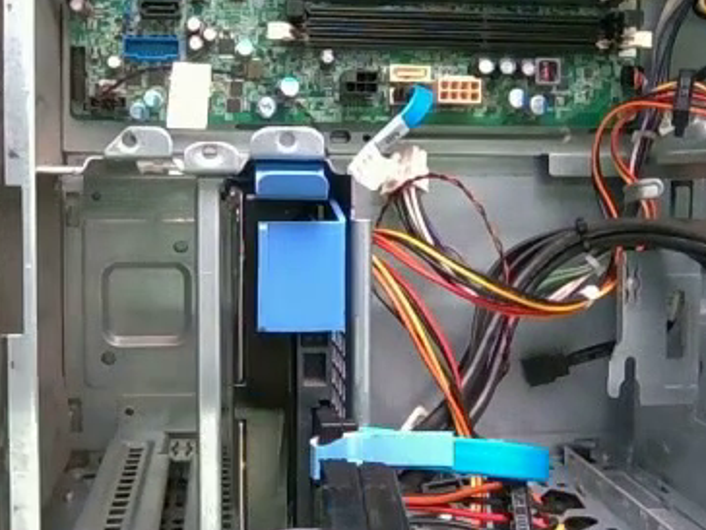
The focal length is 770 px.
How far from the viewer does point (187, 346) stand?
0.339 meters

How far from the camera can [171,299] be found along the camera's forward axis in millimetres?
336

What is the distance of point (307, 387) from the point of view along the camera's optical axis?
0.193 m

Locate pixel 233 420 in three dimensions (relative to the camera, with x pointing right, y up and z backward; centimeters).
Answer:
(-3.0, -3.8, -19.1)

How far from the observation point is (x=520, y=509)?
199 mm

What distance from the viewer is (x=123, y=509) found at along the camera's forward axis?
26.1 cm

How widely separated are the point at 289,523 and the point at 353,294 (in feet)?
0.193

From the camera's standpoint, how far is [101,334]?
33.2 centimetres

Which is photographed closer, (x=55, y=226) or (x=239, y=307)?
(x=239, y=307)

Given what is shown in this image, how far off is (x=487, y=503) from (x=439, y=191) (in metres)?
0.173

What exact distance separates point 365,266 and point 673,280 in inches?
6.61

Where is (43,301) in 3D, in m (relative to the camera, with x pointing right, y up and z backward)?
(-0.118, -0.014, -0.287)

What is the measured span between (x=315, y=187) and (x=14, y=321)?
0.074m

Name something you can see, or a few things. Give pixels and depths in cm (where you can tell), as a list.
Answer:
- disk (297, 278): 18.5 cm
- thin curved blue cable (427, 453)

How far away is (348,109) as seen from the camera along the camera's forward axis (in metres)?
0.327

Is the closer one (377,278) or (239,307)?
(239,307)

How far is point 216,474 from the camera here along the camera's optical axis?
0.627 feet
